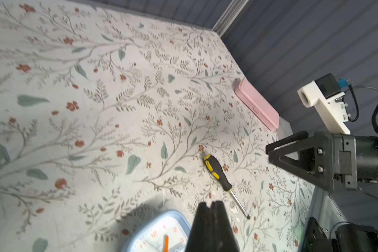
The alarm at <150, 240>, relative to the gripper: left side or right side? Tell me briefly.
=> My answer: left.
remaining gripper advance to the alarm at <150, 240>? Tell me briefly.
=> The alarm at <150, 240>: 0.062 m.
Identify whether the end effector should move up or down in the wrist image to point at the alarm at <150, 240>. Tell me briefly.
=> Direction: down.
